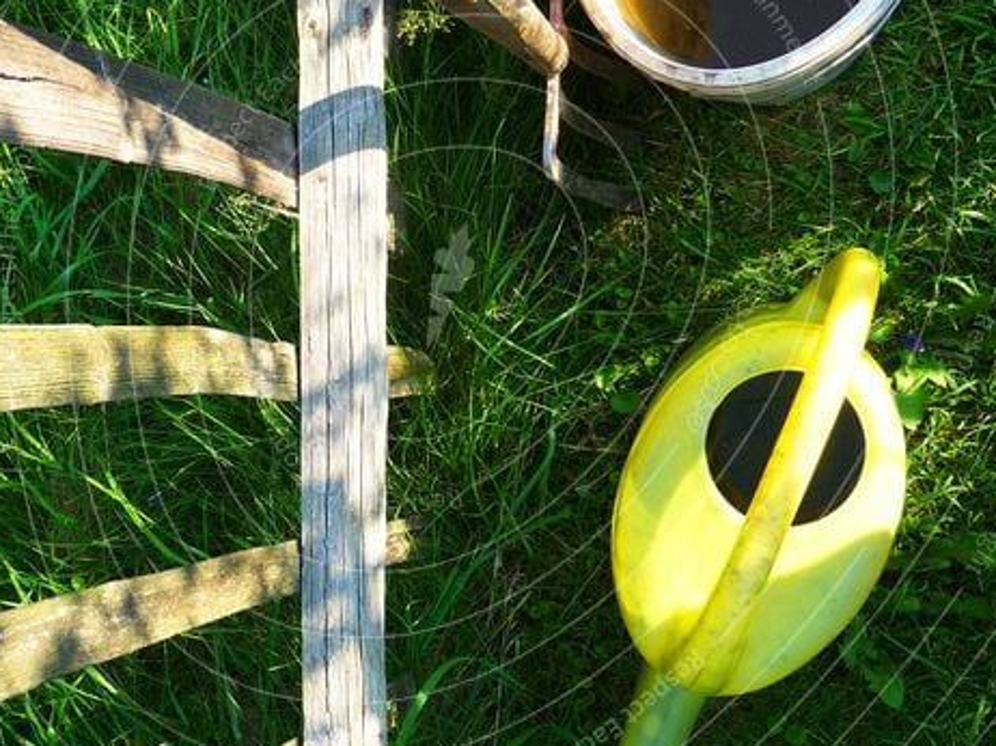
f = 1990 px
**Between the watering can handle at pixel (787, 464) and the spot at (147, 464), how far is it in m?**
0.67 m

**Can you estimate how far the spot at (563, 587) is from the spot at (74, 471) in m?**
0.42 m

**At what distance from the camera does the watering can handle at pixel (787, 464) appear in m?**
1.16 m

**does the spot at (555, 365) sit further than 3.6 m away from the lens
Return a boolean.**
false

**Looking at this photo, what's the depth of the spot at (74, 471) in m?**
1.65 m

